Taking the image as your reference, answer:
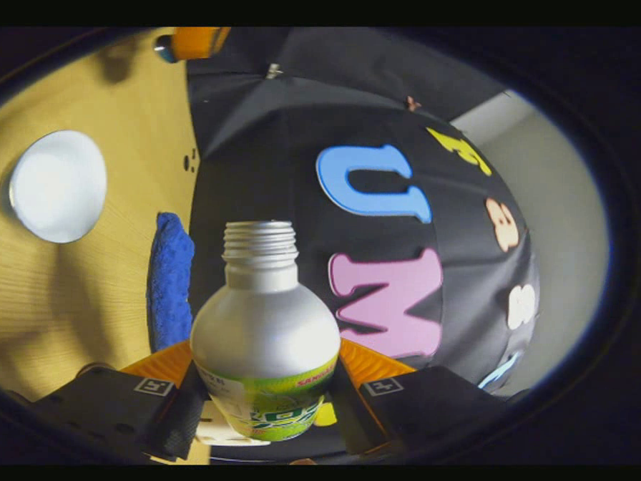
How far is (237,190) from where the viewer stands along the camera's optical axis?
0.51 metres

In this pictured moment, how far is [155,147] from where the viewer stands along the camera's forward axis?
0.23m

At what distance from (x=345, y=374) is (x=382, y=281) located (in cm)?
41.7

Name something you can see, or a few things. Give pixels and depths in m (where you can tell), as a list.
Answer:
- blue towel [171, 282]: 0.268 m
- teacup [57, 187]
- silver water bottle [266, 326]

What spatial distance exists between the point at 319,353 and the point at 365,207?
469mm

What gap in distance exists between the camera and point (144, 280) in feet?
0.71

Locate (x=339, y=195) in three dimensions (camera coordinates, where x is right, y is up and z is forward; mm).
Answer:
(50, 122, 512)

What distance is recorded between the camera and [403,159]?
56.3 cm

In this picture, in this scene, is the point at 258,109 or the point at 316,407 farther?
the point at 258,109

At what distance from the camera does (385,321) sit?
0.46 meters

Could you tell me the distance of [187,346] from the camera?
95 mm

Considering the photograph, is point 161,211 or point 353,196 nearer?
point 161,211

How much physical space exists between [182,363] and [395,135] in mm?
716

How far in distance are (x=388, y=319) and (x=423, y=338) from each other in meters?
0.14

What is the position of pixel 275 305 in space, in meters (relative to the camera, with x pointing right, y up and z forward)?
(-0.017, -0.029, 0.081)

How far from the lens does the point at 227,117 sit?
0.51m

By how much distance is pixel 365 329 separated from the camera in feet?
1.48

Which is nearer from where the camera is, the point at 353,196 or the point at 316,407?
the point at 316,407
